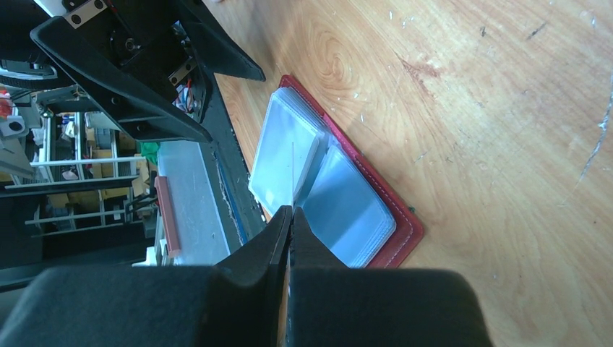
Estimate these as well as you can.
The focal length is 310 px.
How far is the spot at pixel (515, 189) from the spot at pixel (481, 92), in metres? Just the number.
0.04

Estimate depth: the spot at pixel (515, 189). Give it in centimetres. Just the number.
11

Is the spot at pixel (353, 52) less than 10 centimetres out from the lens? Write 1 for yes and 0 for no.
0

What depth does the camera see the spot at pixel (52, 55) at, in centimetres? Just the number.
20

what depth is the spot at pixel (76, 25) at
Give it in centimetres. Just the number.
22

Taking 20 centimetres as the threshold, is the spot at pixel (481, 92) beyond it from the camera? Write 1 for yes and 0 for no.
0

